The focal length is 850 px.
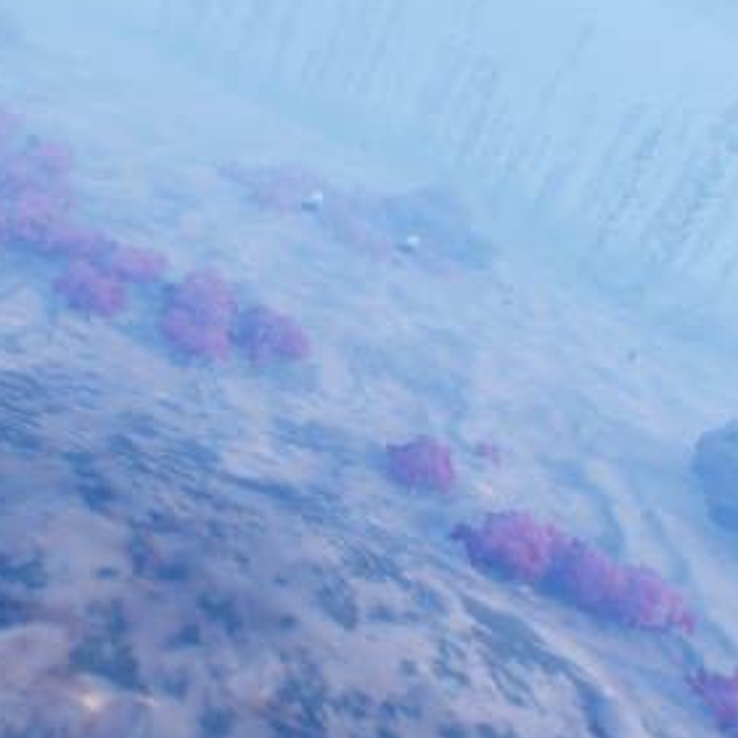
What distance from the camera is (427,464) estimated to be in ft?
40.8

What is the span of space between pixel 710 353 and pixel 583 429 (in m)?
14.4

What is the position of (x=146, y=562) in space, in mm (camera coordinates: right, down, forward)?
(-1543, 1357, 5805)

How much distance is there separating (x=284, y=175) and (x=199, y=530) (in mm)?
21270

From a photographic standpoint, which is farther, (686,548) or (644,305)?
(644,305)

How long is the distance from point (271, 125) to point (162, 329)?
80.7 ft

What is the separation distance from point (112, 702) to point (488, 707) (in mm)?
3052

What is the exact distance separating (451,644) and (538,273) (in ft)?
80.7

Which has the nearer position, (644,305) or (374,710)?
(374,710)

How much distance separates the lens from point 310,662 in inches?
229

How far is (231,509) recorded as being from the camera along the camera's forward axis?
23.6ft

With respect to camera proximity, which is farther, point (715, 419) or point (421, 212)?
point (421, 212)

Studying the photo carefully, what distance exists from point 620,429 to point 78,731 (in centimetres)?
1581

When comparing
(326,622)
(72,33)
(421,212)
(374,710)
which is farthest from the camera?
(72,33)

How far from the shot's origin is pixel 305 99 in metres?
44.8

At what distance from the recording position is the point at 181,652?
521 centimetres

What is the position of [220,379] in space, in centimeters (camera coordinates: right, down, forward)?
(-230, 21, 1314)

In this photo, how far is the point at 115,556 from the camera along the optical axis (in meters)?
5.66

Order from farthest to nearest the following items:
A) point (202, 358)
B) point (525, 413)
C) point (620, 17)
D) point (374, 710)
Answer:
1. point (620, 17)
2. point (525, 413)
3. point (202, 358)
4. point (374, 710)

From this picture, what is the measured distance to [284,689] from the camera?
5.45 meters

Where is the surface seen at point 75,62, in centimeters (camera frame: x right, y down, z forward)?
(-1076, -1113, 3156)

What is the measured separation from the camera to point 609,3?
66.0 metres

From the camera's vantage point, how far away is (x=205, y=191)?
22.6 metres
